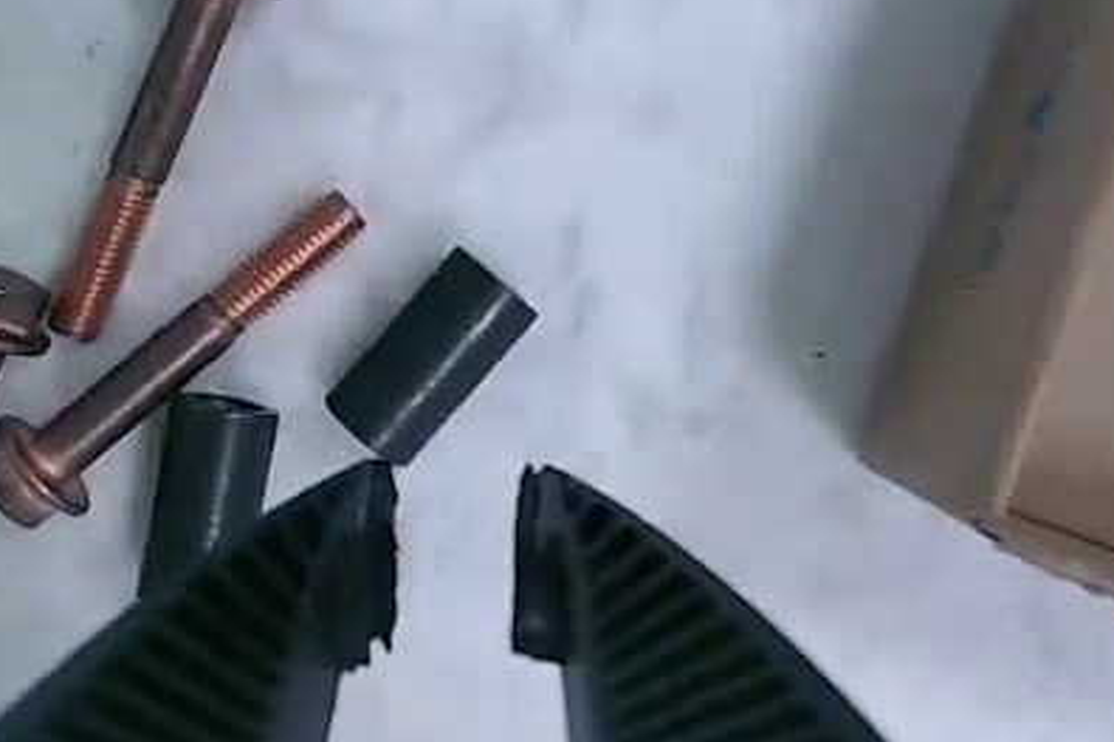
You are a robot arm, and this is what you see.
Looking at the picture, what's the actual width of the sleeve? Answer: 1.8 centimetres.
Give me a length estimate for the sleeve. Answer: 3.6 centimetres.
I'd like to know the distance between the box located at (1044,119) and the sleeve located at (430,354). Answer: 10.5 centimetres.
